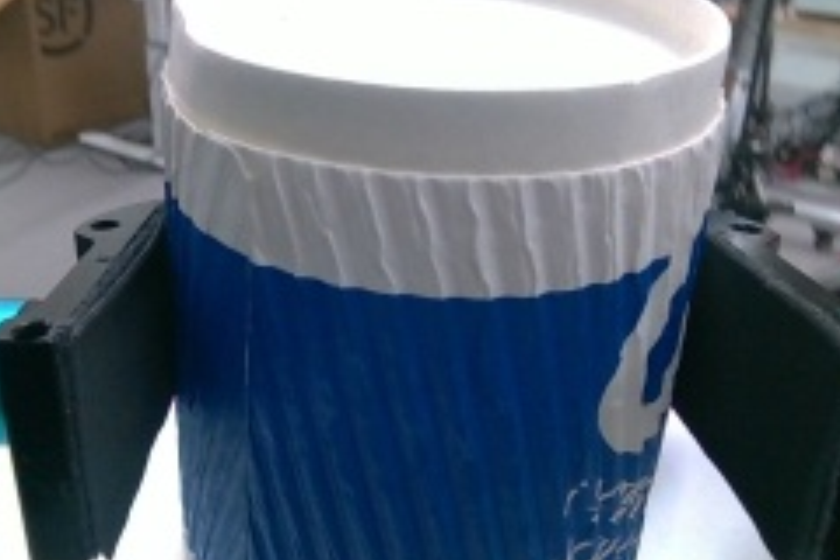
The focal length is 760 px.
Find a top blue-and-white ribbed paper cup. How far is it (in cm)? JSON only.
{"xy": [442, 120], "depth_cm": 6.2}
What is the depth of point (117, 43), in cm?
250.0
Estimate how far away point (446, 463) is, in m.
0.074
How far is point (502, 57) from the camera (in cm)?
6.9
